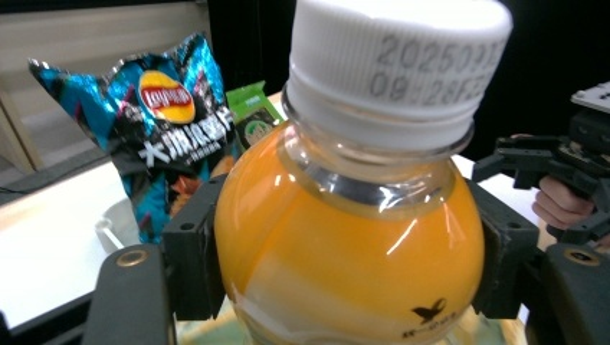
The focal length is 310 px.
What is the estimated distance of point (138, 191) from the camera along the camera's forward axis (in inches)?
11.92

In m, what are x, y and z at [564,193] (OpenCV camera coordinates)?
(0.255, 0.020, 0.304)

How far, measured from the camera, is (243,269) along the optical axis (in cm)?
6.2

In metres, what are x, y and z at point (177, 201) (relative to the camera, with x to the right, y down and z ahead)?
(-0.123, 0.028, 0.301)

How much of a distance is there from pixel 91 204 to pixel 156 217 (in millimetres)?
129

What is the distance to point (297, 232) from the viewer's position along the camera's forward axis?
5.7 cm

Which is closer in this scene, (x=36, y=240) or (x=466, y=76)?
(x=466, y=76)

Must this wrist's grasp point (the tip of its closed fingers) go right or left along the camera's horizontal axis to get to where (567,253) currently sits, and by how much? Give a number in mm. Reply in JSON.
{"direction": "right", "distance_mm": 44}

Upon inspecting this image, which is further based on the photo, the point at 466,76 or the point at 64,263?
the point at 64,263

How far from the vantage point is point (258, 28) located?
1429 millimetres

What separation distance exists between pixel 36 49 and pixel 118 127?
1280 millimetres

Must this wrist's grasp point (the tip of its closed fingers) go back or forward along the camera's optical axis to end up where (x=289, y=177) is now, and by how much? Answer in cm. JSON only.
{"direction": "back", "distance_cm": 5.4}

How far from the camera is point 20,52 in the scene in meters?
1.108

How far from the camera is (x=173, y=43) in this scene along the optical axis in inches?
62.87

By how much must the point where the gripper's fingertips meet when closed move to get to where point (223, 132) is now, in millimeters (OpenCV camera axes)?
(-95, -49, 213)

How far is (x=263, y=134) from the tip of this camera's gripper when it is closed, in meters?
0.363

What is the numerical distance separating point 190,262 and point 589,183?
34.9 cm

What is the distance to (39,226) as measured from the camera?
1.119 feet

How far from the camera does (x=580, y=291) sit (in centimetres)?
5.4

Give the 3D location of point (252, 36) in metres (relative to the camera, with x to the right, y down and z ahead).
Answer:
(-0.247, -0.640, 1.462)

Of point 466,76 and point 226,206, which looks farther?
point 226,206

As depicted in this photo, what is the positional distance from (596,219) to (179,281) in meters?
0.311

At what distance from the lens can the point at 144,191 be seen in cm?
30.0

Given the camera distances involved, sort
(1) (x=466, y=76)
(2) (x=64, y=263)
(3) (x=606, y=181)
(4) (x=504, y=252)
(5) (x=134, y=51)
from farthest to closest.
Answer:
(5) (x=134, y=51) → (2) (x=64, y=263) → (3) (x=606, y=181) → (4) (x=504, y=252) → (1) (x=466, y=76)

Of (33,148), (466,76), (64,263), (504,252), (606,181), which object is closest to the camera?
(466,76)

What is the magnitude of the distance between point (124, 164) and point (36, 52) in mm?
1276
